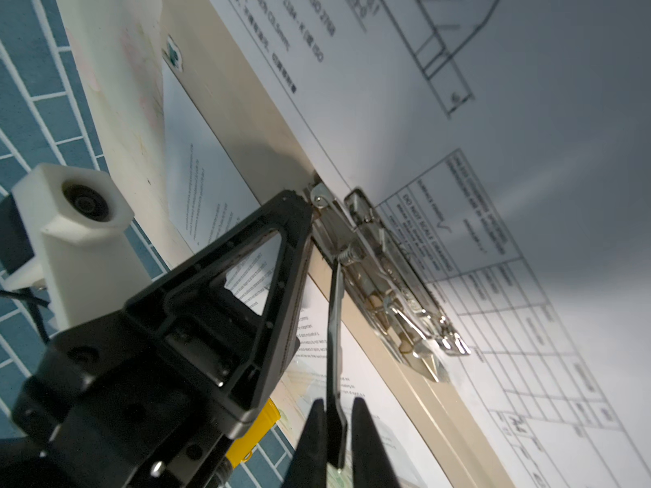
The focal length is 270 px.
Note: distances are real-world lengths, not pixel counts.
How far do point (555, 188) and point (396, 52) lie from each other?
49 mm

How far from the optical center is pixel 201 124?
164 mm

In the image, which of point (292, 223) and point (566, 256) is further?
point (292, 223)

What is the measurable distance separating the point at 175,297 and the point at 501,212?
4.37 inches

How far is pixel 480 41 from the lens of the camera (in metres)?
0.058

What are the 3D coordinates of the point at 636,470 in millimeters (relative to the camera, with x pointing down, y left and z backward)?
(62, -92, -74)

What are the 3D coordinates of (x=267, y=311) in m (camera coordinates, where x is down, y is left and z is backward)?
(0.024, 0.021, -0.103)

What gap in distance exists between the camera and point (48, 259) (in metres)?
0.112

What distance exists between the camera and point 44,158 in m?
0.434

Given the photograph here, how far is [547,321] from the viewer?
7.3cm

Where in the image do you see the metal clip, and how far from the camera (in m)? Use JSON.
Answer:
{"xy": [417, 333], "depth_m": 0.114}

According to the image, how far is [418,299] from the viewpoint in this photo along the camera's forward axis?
0.342 feet

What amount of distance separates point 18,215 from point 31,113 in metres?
0.372

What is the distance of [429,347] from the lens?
113mm

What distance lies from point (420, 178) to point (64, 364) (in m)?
0.115

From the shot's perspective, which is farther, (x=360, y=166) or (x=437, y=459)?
(x=437, y=459)

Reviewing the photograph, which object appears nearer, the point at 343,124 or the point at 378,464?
the point at 378,464

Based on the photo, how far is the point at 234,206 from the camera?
0.603 ft
